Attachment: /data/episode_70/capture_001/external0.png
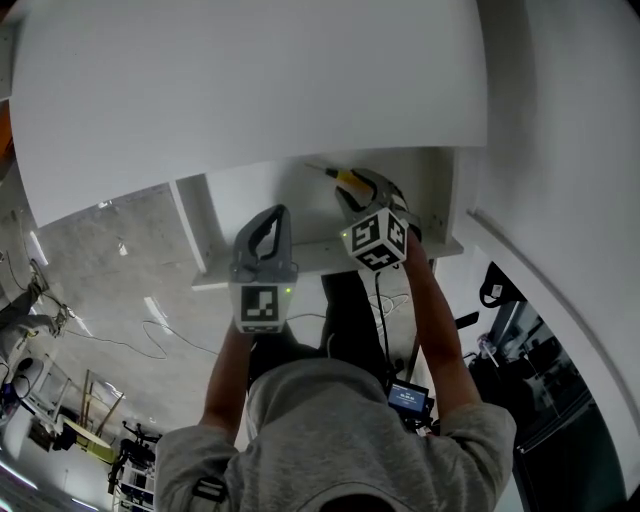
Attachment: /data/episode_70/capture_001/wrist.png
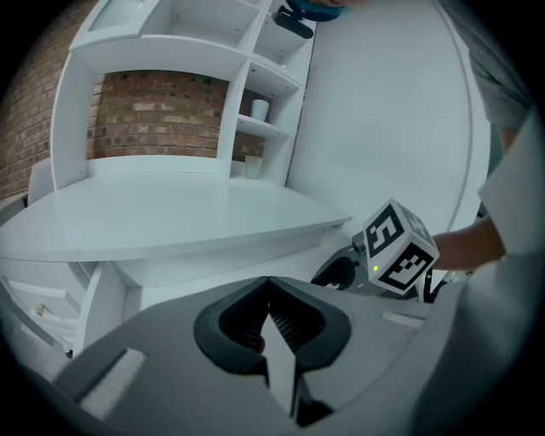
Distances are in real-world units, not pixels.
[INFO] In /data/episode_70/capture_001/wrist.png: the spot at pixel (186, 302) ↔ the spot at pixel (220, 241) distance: 100 millimeters
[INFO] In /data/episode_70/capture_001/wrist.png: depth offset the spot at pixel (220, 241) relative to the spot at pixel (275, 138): -475 millimeters
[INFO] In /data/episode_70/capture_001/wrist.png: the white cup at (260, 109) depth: 491 millimeters
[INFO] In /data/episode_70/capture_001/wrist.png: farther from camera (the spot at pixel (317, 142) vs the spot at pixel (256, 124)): the spot at pixel (317, 142)
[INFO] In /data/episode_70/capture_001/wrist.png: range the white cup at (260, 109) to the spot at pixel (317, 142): 489 millimeters
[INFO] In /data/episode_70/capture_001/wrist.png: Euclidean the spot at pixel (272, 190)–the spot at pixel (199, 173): 399 millimeters
